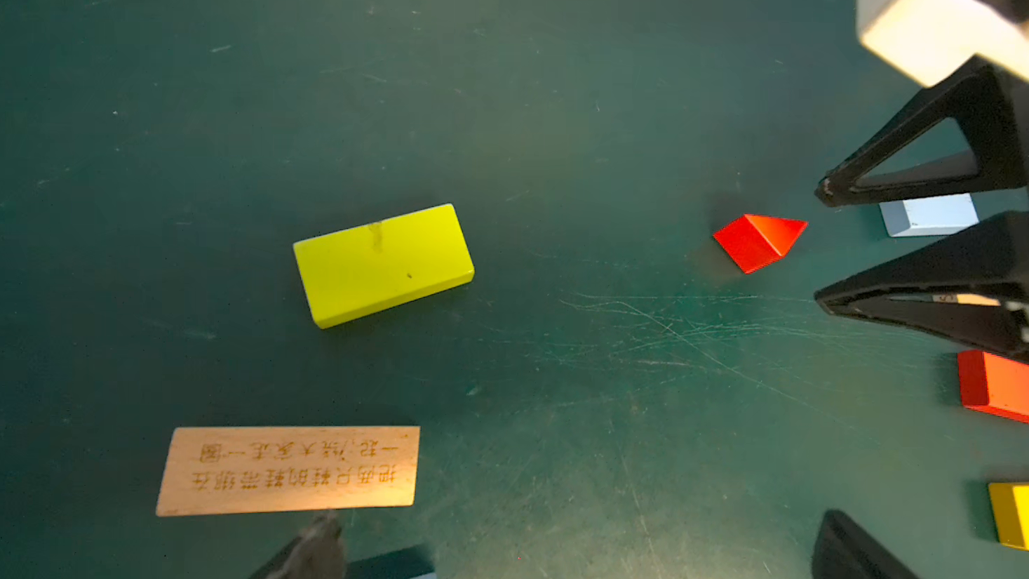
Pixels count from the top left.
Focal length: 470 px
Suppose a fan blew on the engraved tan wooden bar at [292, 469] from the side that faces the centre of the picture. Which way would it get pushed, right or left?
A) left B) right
A) left
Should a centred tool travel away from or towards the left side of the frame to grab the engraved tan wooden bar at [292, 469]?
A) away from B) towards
B) towards
